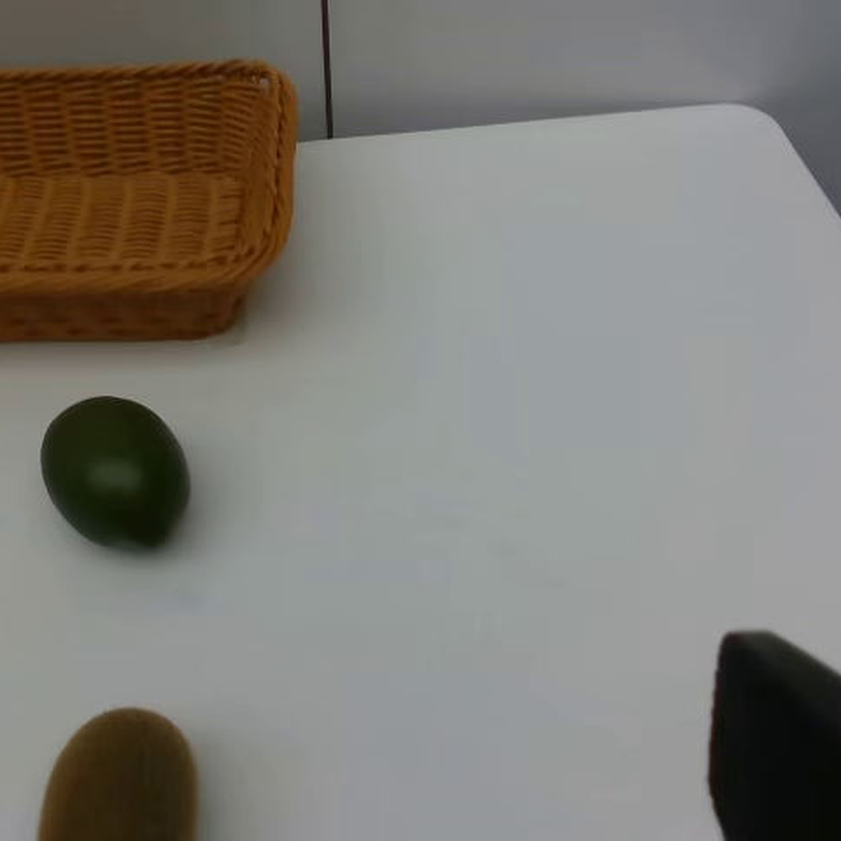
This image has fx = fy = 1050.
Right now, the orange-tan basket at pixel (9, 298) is 43.4 centimeters from the gripper tips.
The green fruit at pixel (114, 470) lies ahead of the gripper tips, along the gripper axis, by 29.2 centimeters.
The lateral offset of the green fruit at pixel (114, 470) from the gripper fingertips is 8.0 centimeters to the left.
